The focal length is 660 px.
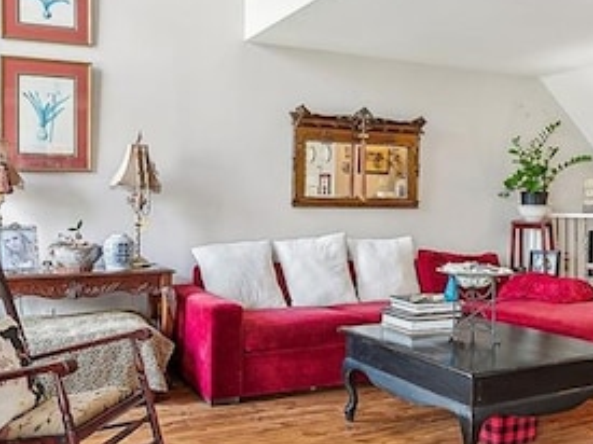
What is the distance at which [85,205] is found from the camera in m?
4.23

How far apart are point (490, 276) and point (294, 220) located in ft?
6.72

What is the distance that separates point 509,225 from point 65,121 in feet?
12.7

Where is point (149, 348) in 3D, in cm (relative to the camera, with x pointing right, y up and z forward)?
(-85, -72, 381)

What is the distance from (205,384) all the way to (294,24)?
235 cm

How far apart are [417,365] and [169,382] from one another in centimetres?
180

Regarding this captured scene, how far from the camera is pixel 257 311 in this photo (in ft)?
13.9

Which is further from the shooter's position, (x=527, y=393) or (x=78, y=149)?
(x=78, y=149)

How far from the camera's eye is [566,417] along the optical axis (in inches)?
144

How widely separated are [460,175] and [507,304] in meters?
1.43

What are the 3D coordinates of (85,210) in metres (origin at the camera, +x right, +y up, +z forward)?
(-1.37, 0.08, 4.23)

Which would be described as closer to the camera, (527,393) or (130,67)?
(527,393)

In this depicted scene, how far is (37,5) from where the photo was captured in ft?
13.3

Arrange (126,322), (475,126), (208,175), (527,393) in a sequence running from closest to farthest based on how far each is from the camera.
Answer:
1. (527,393)
2. (126,322)
3. (208,175)
4. (475,126)

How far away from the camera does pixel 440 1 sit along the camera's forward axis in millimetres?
3777

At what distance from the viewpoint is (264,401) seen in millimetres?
3896

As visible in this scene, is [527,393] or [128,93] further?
[128,93]

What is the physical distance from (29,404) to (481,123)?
4593 millimetres

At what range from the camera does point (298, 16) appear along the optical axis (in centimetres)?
413

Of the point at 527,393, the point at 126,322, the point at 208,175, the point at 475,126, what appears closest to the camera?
the point at 527,393

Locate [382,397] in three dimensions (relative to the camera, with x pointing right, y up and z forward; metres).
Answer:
(0.51, -1.05, 4.00)

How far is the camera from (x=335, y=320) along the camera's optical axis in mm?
4129

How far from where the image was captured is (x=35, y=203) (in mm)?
4092
